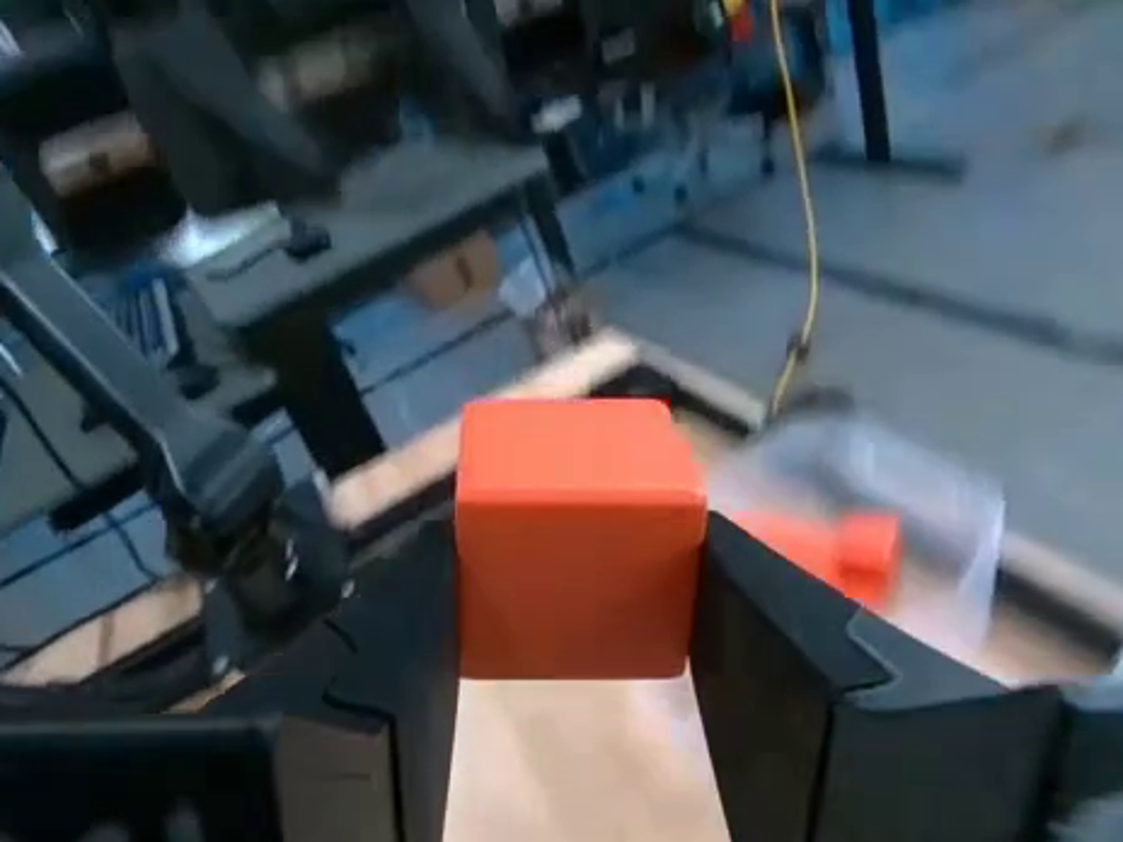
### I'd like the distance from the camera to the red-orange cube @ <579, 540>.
0.094 meters

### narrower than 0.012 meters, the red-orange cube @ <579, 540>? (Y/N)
N

